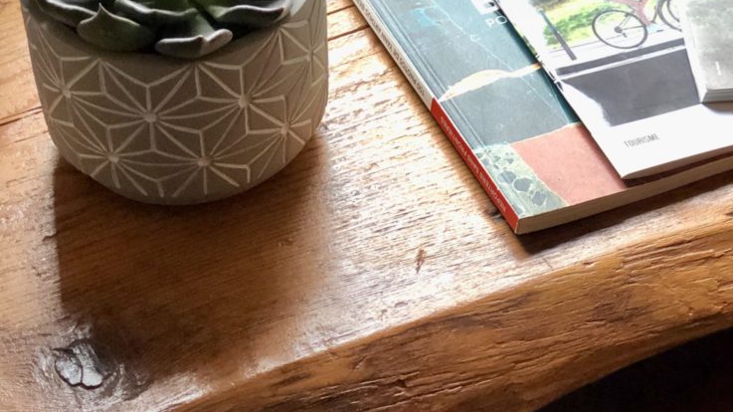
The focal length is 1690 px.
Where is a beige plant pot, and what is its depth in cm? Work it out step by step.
Location: (184, 105)
Opposite edges: (46, 118), (326, 92)
Span in the image = sqrt((326 - 46)^2 + (118 - 92)^2) = 281 px
Physical span: about 11.0 cm
Depth = focal length * physical span / span in the image = 1690 * 11.0 / 281 = 66.2 cm
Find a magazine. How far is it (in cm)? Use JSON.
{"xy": [474, 44], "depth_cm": 75.0}
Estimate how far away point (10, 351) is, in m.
0.667
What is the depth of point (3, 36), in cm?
77.3
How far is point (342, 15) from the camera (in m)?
0.784
